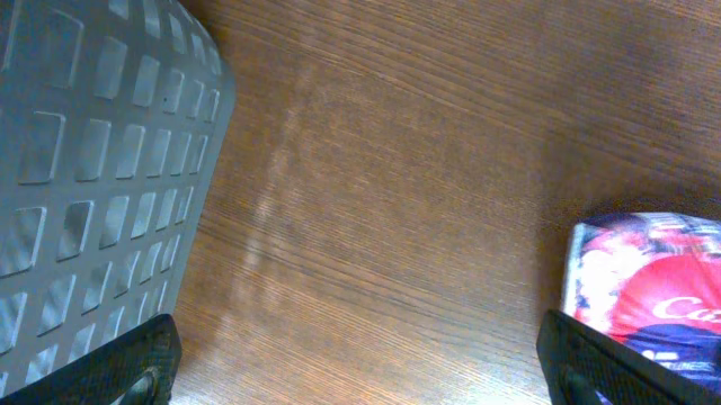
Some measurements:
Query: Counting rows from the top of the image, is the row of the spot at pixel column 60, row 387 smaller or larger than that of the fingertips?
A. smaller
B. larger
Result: B
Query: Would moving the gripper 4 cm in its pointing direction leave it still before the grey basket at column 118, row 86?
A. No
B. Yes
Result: B
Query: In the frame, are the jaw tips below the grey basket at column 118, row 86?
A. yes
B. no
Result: A
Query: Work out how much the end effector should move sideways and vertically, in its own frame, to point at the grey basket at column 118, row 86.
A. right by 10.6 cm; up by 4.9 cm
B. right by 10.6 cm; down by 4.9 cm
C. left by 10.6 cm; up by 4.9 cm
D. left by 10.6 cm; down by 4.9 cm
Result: C
